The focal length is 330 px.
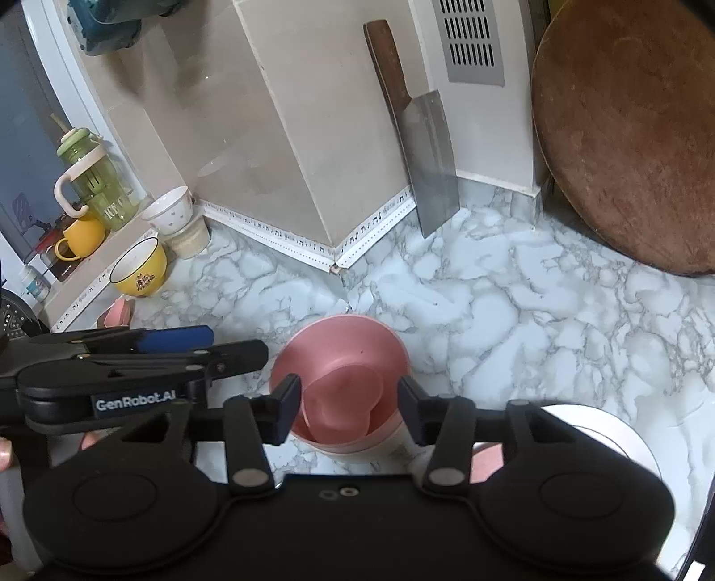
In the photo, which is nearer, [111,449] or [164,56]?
[111,449]

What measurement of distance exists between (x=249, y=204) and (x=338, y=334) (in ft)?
0.937

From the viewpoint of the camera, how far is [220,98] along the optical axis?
302mm

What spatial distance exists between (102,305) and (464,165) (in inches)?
29.98

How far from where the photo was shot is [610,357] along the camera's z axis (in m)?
0.269

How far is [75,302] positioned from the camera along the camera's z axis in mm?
549

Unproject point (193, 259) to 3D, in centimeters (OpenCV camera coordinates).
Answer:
(-31.8, -9.0, 62.1)

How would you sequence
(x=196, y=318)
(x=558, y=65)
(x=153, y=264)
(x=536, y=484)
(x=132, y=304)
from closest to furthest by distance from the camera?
(x=536, y=484), (x=558, y=65), (x=196, y=318), (x=153, y=264), (x=132, y=304)

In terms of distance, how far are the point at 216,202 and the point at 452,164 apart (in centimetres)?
42.9

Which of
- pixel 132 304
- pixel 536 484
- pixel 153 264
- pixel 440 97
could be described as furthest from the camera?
pixel 132 304

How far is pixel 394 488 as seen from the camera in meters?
0.056

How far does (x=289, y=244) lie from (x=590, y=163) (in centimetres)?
40.6

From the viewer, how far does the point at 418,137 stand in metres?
0.378

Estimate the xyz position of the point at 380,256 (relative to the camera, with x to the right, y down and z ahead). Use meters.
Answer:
(0.040, -0.062, 0.430)

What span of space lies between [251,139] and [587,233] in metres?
0.463

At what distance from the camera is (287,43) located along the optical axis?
0.230m

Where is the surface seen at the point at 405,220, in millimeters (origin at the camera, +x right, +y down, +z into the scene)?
(75, -113, 436)

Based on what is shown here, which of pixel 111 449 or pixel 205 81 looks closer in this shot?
pixel 111 449

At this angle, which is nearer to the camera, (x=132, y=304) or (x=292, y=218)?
(x=292, y=218)

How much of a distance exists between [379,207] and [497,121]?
7.82 inches

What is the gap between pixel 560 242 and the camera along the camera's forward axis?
0.391 m

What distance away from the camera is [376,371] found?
11.15 inches

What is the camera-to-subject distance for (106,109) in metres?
0.446
